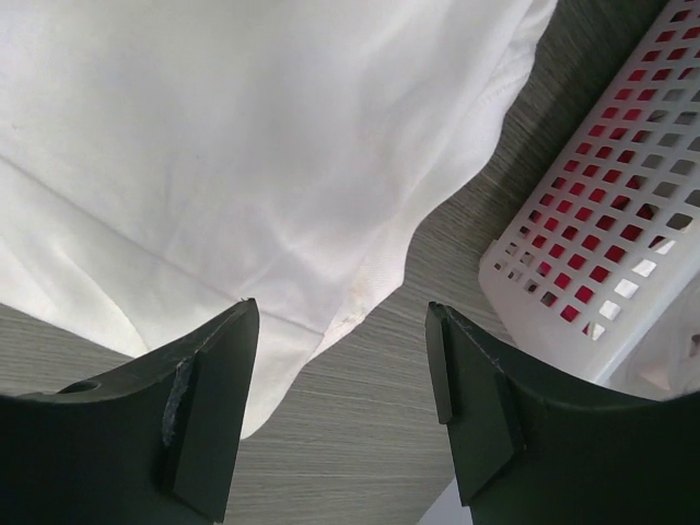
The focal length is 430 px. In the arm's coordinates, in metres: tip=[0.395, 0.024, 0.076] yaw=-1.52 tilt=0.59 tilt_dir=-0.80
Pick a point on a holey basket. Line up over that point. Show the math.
Holey basket: at (586, 278)
Going straight down, the gripper lands at: (286, 245)
Error right in the image ≈ 0.111 m
Error up in the image ≈ -0.008 m
Image right, in the arm's axes = (cos(yaw), sin(yaw)) = (cos(-1.52), sin(-1.52)) = (0.051, -0.999)
Image up, in the arm's axes = (-sin(yaw), cos(yaw)) = (0.999, 0.051)
Move = error right * image right + error up * image up = 0.111 * (0.051, -0.999) + (-0.008) * (0.999, 0.051) = (-0.002, -0.111) m
New position = tip + move = (0.395, 0.024) + (-0.002, -0.111) = (0.393, -0.087) m
Distance to move = sqrt((-0.002)^2 + (-0.111)^2) = 0.111 m
Lined up already (within 0.02 m)? 0.111 >= 0.02, so no
